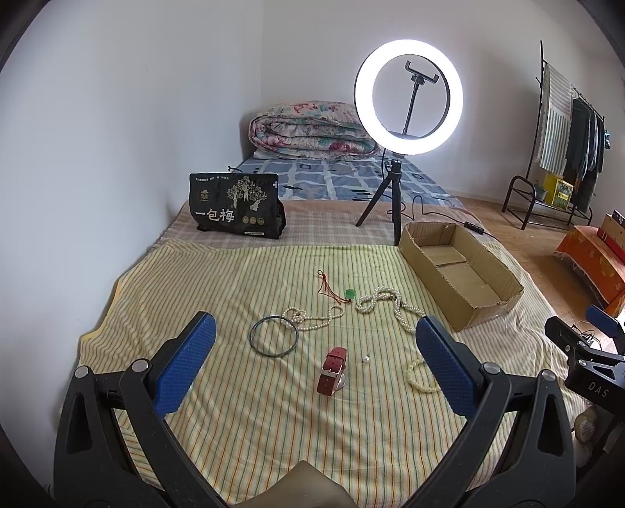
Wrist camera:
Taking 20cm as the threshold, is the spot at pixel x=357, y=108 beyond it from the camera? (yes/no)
yes
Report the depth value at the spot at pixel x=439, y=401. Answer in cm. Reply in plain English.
Approximately 23.8cm.
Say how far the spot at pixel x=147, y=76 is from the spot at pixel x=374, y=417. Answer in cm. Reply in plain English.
Estimated: 78.3cm.
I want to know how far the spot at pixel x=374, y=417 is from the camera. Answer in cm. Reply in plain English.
Roughly 22.9cm from the viewpoint.
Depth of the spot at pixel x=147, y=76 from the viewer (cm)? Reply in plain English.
The spot at pixel x=147, y=76 sits about 35.8cm away.
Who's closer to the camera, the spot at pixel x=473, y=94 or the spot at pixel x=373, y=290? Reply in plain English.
Pretty sure it's the spot at pixel x=373, y=290.
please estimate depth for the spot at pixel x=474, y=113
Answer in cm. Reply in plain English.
143.1cm or so.
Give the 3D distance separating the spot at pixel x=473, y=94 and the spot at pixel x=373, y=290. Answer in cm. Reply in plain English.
About 199.8cm, straight-line.
